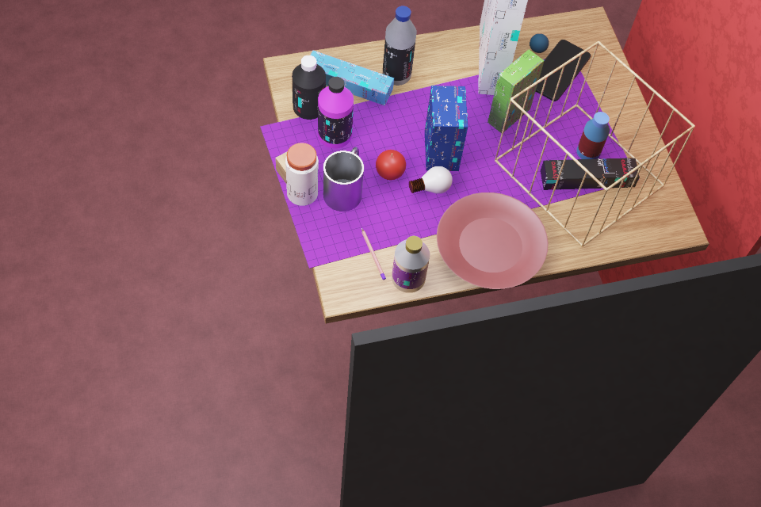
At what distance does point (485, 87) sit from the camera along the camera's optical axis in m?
2.221

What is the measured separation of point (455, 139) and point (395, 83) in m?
0.262

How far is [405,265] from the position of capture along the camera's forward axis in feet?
6.303

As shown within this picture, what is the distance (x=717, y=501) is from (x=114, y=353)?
1.595 meters

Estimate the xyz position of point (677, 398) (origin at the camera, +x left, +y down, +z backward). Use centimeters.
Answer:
(-59.3, 28.9, -212.8)

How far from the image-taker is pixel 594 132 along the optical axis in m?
2.095

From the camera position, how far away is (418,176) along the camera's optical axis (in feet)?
6.990

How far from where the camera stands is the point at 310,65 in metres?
2.071

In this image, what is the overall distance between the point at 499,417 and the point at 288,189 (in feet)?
1.937

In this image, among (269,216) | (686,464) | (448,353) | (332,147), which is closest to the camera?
(448,353)

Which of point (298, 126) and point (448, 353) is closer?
point (448, 353)

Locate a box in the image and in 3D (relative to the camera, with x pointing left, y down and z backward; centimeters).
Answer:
(511, 86), at (-25.4, -32.3, -206.4)

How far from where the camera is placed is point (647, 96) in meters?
2.481

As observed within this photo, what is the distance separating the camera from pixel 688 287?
163.7 centimetres

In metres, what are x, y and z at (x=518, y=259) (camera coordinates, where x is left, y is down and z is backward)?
(-0.265, 0.011, -2.043)

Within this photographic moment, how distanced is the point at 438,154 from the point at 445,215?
126mm

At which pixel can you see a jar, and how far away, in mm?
(302,174), 1980 mm

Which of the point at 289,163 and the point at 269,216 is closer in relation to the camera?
the point at 289,163

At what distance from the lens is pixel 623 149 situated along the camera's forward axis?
2.186 meters
